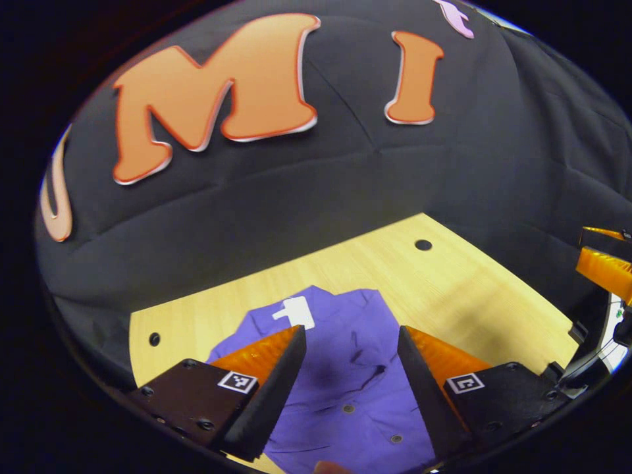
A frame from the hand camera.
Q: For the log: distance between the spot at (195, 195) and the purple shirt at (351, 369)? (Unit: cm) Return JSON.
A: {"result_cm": 48.6}
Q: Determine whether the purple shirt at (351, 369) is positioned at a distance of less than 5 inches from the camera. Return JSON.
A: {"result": false}
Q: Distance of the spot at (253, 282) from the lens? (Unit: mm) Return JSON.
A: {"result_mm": 572}
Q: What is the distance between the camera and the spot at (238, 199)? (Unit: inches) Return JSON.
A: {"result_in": 16.5}
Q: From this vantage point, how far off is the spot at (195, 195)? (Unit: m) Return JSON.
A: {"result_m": 0.375}
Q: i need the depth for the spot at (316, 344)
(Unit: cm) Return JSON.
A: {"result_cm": 38.1}
